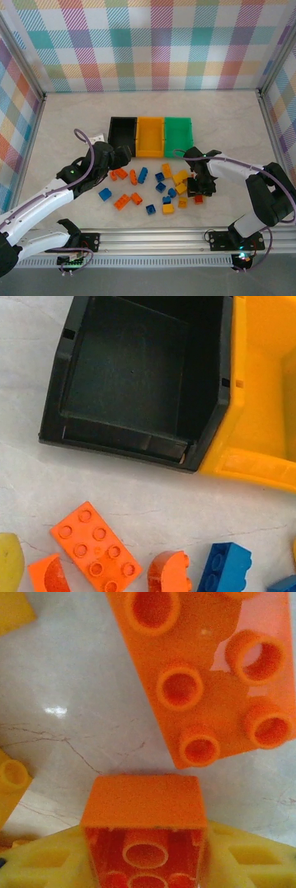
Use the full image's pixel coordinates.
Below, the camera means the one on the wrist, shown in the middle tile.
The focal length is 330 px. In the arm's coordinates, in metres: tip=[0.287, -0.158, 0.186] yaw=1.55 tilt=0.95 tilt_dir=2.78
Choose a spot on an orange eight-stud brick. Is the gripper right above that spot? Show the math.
Orange eight-stud brick: at (96, 552)
Where the gripper would land: (88, 561)
Gap right in the picture ≈ 0.004 m
Gap up in the picture ≈ 0.007 m
Picture right, in the arm's axes = (cos(yaw), sin(yaw)) = (cos(1.55), sin(1.55)) = (0.021, 1.000)
Picture up, in the arm's axes = (-sin(yaw), cos(yaw)) = (-1.000, 0.021)
Move = gap right · picture right + gap up · picture up = 0.004 · (0.021, 1.000) + 0.007 · (-1.000, 0.021) = (-0.007, 0.004) m
Target = tip + move = (0.287, -0.158) + (-0.007, 0.004) = (0.280, -0.154) m
Length of the move = √((-0.007)² + 0.004²) = 0.008 m
Lined up (within 0.02 m)? 0.008 < 0.02, so yes
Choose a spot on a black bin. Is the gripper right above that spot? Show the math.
Black bin: at (58, 394)
Where the gripper would land: (88, 561)
Gap right in the picture ≈ -0.038 m
Gap up in the picture ≈ 0.097 m
Picture right, in the arm's axes = (cos(yaw), sin(yaw)) = (cos(1.55), sin(1.55)) = (0.021, 1.000)
Picture up, in the arm's axes = (-sin(yaw), cos(yaw)) = (-1.000, 0.021)
Move = gap right · picture right + gap up · picture up = -0.038 · (0.021, 1.000) + 0.097 · (-1.000, 0.021) = (-0.098, -0.036) m
Target = tip + move = (0.287, -0.158) + (-0.098, -0.036) = (0.189, -0.194) m
Length of the move = √((-0.098)² + (-0.036)²) = 0.104 m
Lined up (within 0.02 m)? 0.104 ≥ 0.02, so no
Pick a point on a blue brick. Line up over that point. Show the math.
Blue brick: at (220, 583)
Where the gripper would land: (88, 561)
Gap right in the picture ≈ 0.092 m
Gap up in the picture ≈ -0.014 m
Picture right, in the arm's axes = (cos(yaw), sin(yaw)) = (cos(1.55), sin(1.55)) = (0.021, 1.000)
Picture up, in the arm's axes = (-sin(yaw), cos(yaw)) = (-1.000, 0.021)
Move = gap right · picture right + gap up · picture up = 0.092 · (0.021, 1.000) + (-0.014) · (-1.000, 0.021) = (0.016, 0.092) m
Target = tip + move = (0.287, -0.158) + (0.016, 0.092) = (0.303, -0.066) m
Length of the move = √(0.016² + 0.092²) = 0.093 m
Lined up before moving (within 0.02 m)? 0.093 ≥ 0.02, so no
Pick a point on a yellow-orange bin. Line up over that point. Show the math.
Yellow-orange bin: at (268, 468)
Where the gripper would land: (88, 561)
Gap right in the picture ≈ 0.134 m
Gap up in the picture ≈ 0.073 m
Picture right, in the arm's axes = (cos(yaw), sin(yaw)) = (cos(1.55), sin(1.55)) = (0.021, 1.000)
Picture up, in the arm's axes = (-sin(yaw), cos(yaw)) = (-1.000, 0.021)
Move = gap right · picture right + gap up · picture up = 0.134 · (0.021, 1.000) + 0.073 · (-1.000, 0.021) = (-0.070, 0.136) m
Target = tip + move = (0.287, -0.158) + (-0.070, 0.136) = (0.217, -0.022) m
Length of the move = √((-0.070)² + 0.136²) = 0.153 m
Lined up before moving (within 0.02 m)? 0.153 ≥ 0.02, so no
